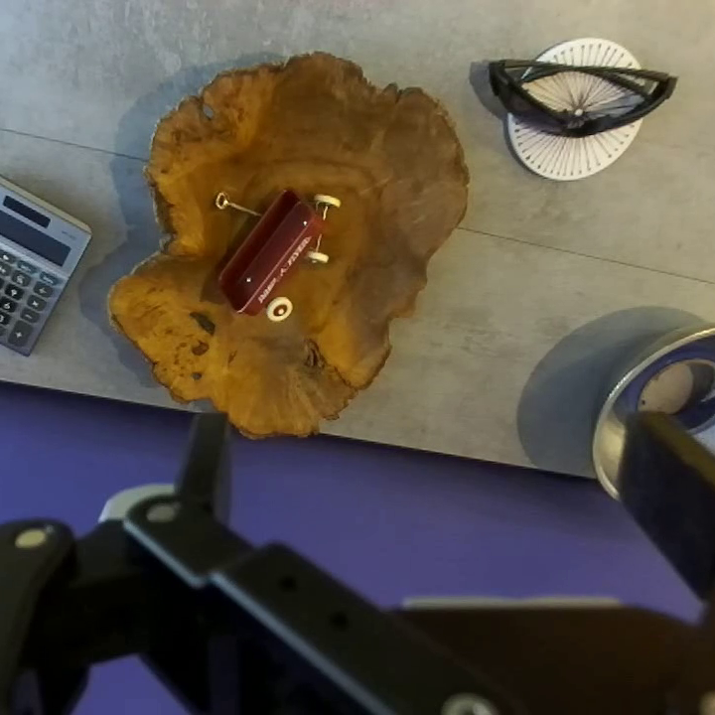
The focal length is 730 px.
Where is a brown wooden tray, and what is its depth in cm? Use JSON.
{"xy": [304, 372], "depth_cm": 62.6}
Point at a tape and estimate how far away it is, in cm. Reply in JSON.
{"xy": [707, 411], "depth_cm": 68.5}
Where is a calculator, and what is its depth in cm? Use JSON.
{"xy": [3, 261], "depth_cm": 58.5}
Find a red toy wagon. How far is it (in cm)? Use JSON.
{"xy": [273, 253], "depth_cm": 54.9}
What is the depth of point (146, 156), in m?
0.566
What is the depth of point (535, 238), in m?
0.613
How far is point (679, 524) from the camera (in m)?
0.135
